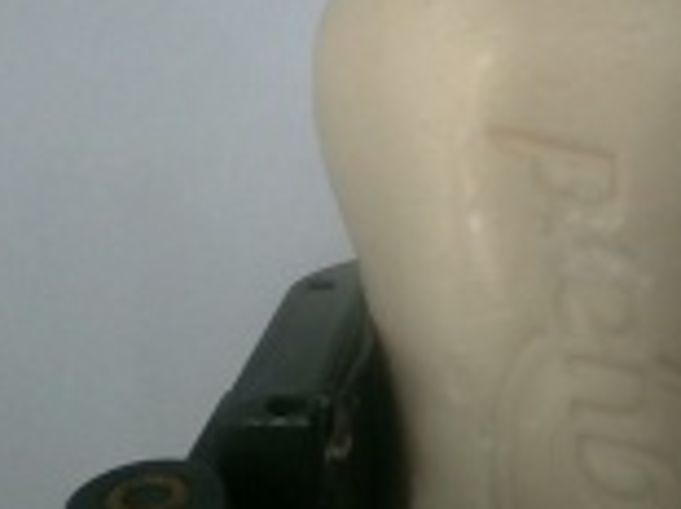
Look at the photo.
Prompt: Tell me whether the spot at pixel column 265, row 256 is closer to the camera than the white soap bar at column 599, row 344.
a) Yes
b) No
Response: b

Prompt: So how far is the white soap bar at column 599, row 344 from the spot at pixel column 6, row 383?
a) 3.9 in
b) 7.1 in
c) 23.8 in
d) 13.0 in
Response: b

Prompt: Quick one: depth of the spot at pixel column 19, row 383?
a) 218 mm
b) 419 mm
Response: a

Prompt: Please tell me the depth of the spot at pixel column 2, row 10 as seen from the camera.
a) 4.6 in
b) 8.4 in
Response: b

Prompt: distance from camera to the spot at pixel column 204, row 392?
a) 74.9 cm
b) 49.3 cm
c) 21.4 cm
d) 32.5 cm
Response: c

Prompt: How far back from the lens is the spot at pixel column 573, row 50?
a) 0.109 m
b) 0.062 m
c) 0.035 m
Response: b

